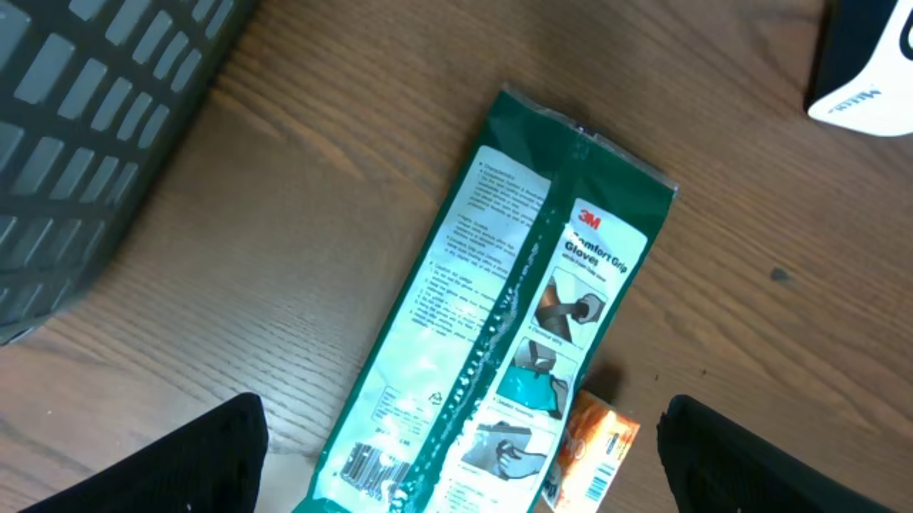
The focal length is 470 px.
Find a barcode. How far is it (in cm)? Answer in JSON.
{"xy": [375, 470], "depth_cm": 28.0}
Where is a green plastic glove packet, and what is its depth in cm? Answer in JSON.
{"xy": [442, 446], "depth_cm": 28.1}
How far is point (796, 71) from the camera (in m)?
0.361
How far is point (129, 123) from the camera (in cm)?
22.9
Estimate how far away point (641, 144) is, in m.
0.344
